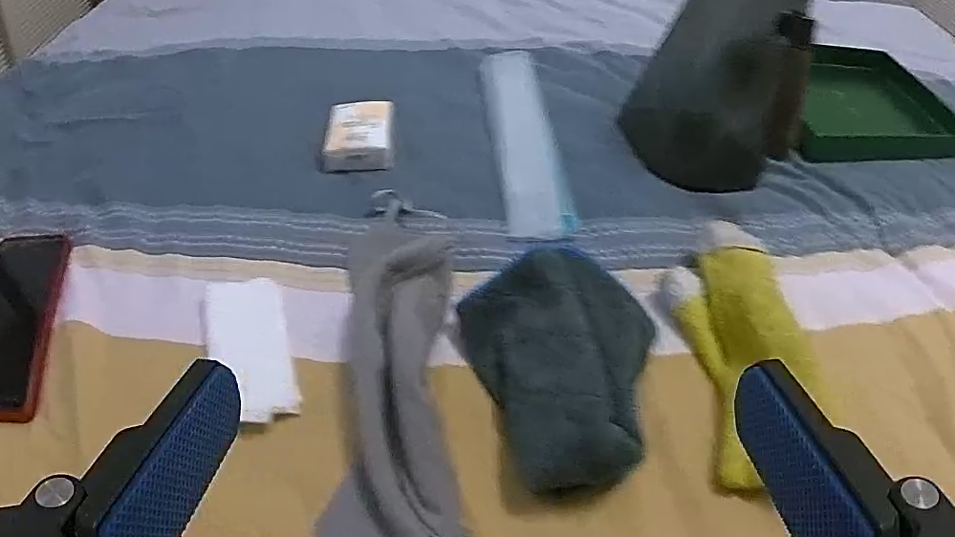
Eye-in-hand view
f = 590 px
Wiping the photo from its right edge toward its left edge, which gets reached sooner, the folded white tissue or the red phone?
The folded white tissue
As a shutter curtain closes across the frame starting from the left, which is hidden last, the red phone or the grey cloth pouch?
The grey cloth pouch
